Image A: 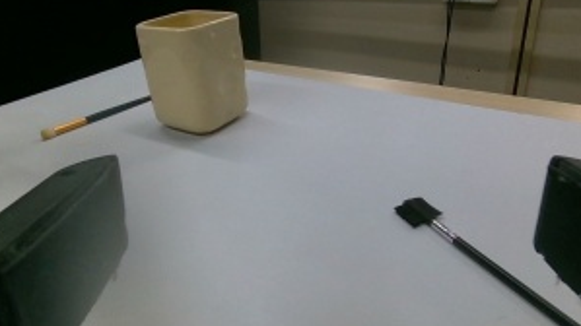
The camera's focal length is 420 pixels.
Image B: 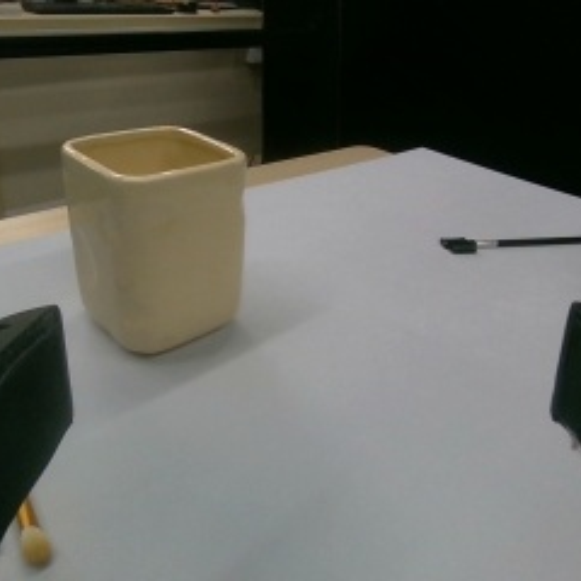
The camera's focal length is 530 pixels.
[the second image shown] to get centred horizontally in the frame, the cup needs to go right.
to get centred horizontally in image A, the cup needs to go right.
